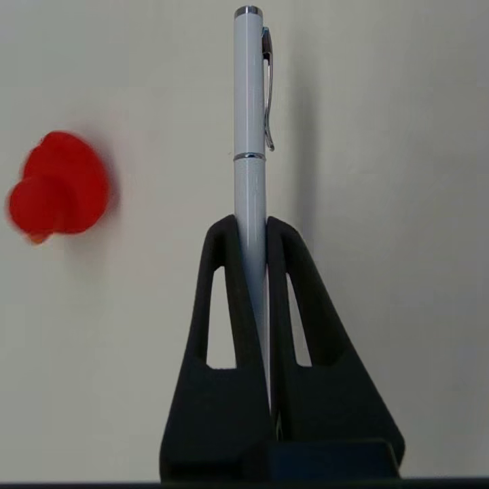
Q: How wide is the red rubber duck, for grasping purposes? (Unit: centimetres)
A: 5.0
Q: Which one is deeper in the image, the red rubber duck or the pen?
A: red rubber duck
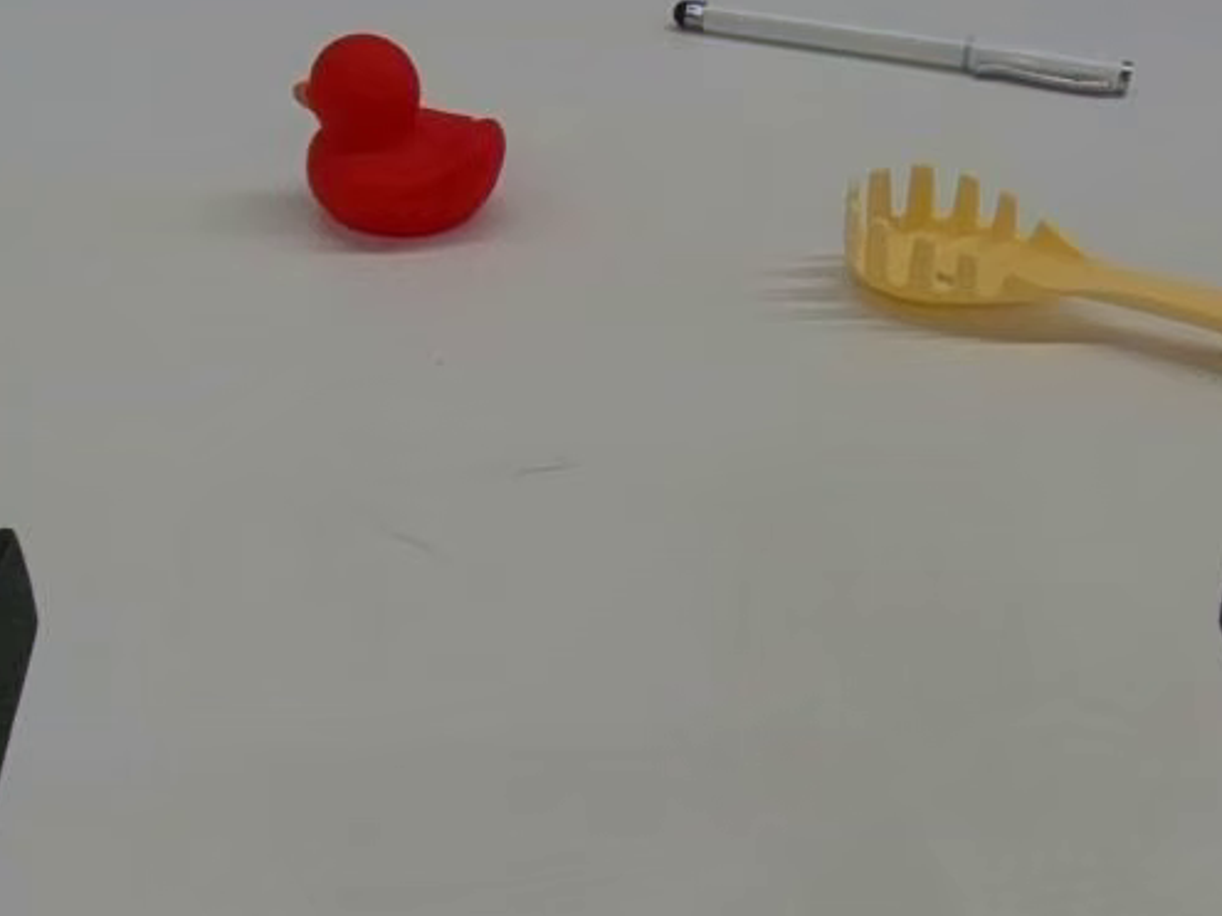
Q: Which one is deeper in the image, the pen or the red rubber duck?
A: pen
